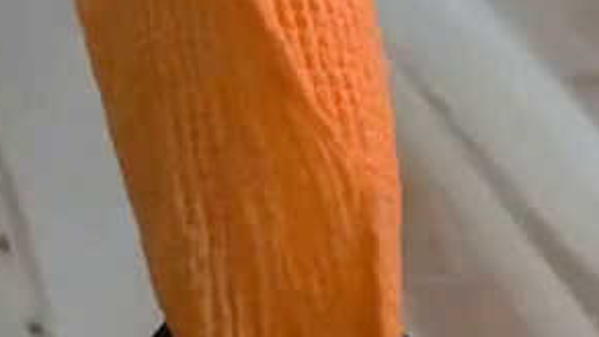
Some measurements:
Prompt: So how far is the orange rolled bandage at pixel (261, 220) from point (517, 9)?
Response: 20.1 cm.

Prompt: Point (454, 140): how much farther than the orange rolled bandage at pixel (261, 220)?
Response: 14.5 cm.

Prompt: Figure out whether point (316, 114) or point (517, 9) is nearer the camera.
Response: Point (316, 114).

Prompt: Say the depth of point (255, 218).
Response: 7.0 cm.

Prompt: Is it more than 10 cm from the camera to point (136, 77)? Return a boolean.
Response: False

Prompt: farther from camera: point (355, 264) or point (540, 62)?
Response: Point (540, 62).

